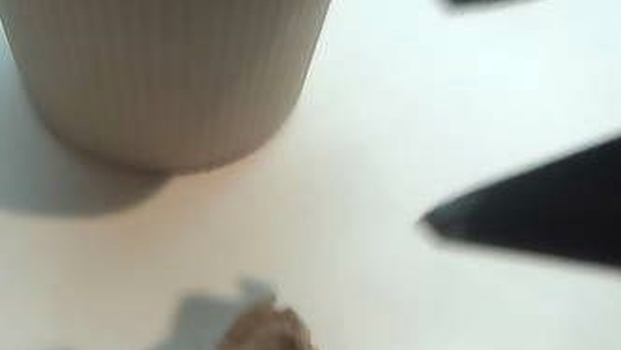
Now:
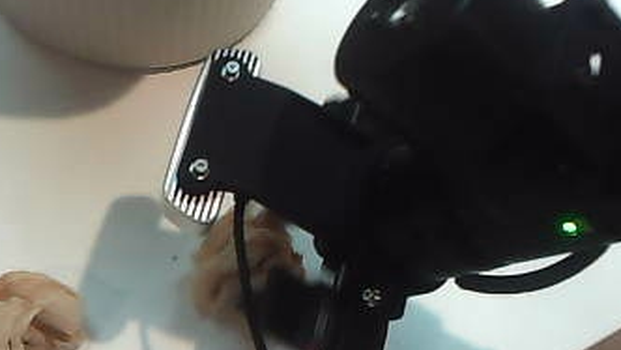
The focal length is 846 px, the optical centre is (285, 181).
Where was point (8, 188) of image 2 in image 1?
[45, 284]
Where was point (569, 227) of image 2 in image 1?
moved
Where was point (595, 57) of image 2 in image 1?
moved
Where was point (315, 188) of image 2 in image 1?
moved
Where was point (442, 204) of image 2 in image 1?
moved
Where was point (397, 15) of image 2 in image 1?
moved
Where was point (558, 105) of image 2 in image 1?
moved
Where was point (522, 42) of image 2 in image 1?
moved
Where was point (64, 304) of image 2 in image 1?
out of view
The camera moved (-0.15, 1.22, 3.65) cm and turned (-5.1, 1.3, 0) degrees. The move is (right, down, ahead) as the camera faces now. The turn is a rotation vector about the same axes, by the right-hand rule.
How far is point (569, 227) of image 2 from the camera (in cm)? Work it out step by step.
Same point in image 1: it moved, so can't triangulate
Estimated depth ≈ 26.9 cm
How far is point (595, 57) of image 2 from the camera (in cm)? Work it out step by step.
Same point in image 1: it moved, so can't triangulate
Estimated depth ≈ 24.3 cm
